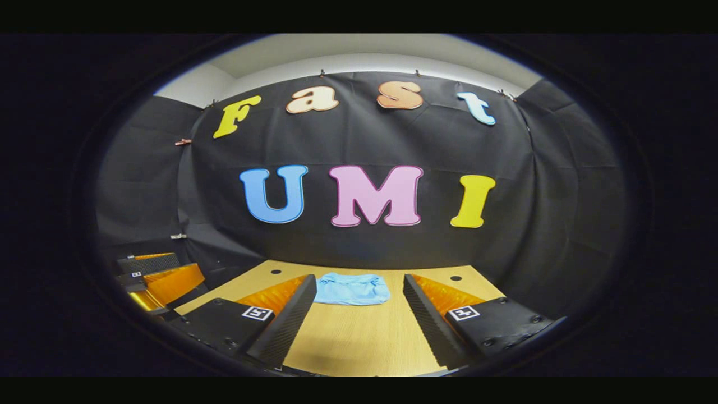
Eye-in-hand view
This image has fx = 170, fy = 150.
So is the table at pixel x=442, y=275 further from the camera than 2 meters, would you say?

No

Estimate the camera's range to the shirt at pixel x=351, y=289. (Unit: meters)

I'd estimate 0.648 meters.

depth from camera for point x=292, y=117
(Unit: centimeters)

It's 58.9 centimeters away.

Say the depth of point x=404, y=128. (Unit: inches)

Roughly 22.5 inches from the viewpoint.

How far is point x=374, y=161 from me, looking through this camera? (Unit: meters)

I'd say 0.632 meters.

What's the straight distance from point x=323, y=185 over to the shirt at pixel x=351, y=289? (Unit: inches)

Just about 19.9 inches.

